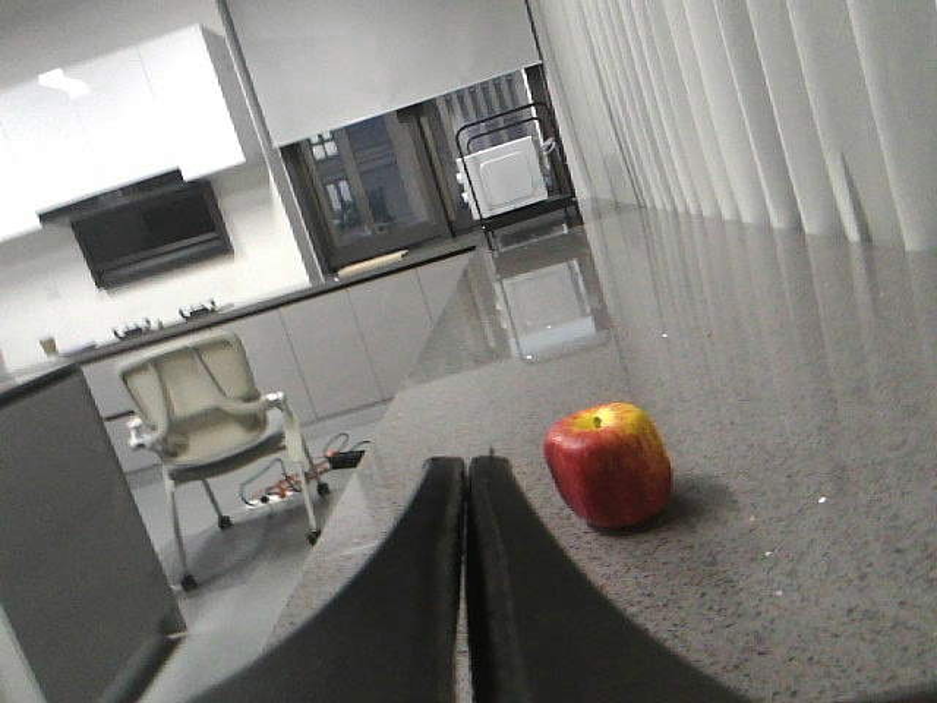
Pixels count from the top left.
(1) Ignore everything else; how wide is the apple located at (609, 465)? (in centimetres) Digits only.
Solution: 6.6
